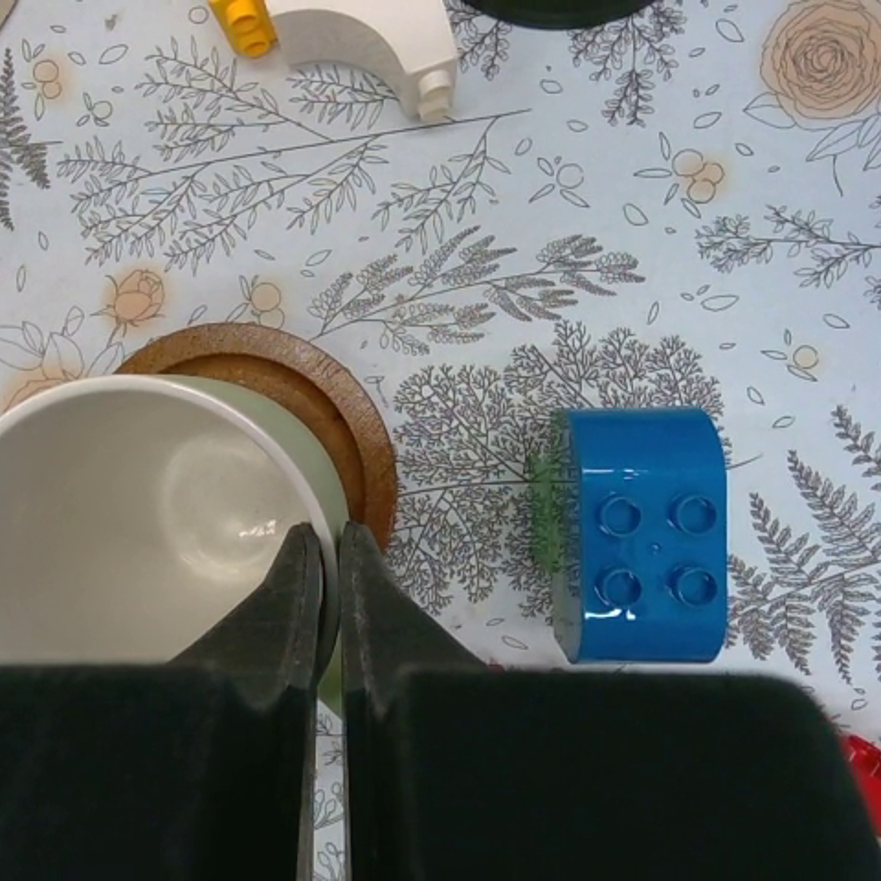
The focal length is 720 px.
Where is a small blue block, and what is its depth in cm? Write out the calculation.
Location: (639, 591)
Opposite edges: (566, 535), (725, 535)
Span in pixels = 725 - 566 = 159 px
Physical span ~ 3.4 cm
Distance from the camera = focal length * physical span / span in pixels = 720 * 3.4 / 159 = 15.4 cm
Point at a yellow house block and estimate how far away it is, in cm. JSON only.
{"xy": [252, 41], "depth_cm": 22.4}
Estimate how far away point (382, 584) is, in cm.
10.9
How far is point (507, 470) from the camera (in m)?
0.238
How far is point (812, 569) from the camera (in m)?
0.230
